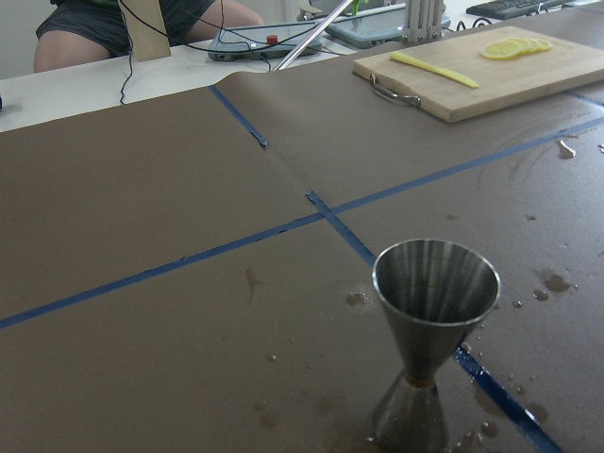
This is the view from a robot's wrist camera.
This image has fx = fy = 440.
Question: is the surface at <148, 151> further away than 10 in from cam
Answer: yes

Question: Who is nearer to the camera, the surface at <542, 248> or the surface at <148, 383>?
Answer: surface at <148, 383>

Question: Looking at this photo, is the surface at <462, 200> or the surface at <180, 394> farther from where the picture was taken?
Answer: surface at <462, 200>

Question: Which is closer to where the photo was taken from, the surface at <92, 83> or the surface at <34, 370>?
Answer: surface at <34, 370>

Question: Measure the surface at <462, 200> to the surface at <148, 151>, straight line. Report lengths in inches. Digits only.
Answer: 14.3

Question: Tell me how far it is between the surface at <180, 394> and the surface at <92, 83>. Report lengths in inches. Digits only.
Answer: 40.2

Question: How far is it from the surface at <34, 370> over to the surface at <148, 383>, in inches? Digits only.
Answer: 3.3

